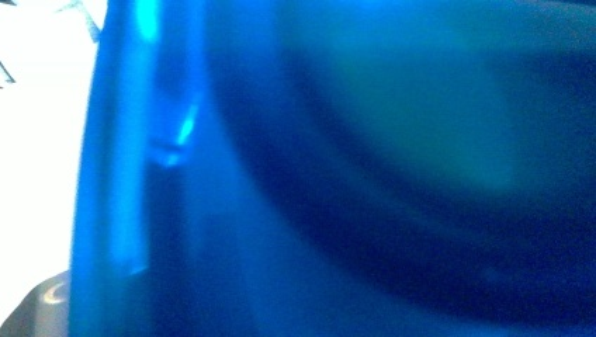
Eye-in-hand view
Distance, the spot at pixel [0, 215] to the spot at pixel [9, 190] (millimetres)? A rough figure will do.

19 mm

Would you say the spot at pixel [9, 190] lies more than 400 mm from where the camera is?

nope

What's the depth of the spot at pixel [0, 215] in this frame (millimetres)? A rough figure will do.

200 mm

